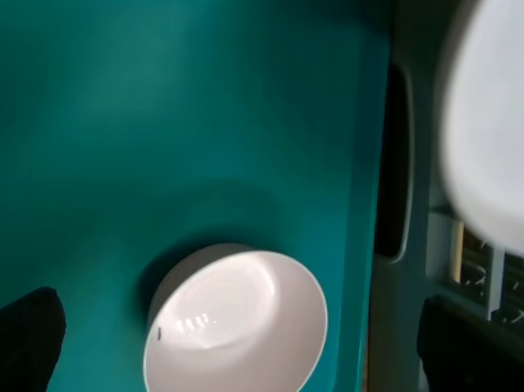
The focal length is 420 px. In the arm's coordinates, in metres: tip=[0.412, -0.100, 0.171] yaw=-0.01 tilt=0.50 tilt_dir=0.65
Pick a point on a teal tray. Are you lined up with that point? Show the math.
Teal tray: pixel (120, 83)
Where the gripper would land: (129, 176)
Offset right in the picture ≈ -0.004 m
Offset up in the picture ≈ 0.055 m
Picture right, in the arm's axes = (cos(yaw), sin(yaw)) = (cos(-0.01), sin(-0.01)) = (1.000, -0.010)
Picture up, in the arm's axes = (-sin(yaw), cos(yaw)) = (0.010, 1.000)
Move = offset right × picture right + offset up × picture up = -0.004 × (1.000, -0.010) + 0.055 × (0.010, 1.000) = (-0.003, 0.055) m
Target = tip + move = (0.412, -0.100) + (-0.003, 0.055) = (0.409, -0.045) m
Length of the move = √((-0.003)² + 0.055²) = 0.055 m
Lined up (within 0.02 m)? 0.055 ≥ 0.02, so no
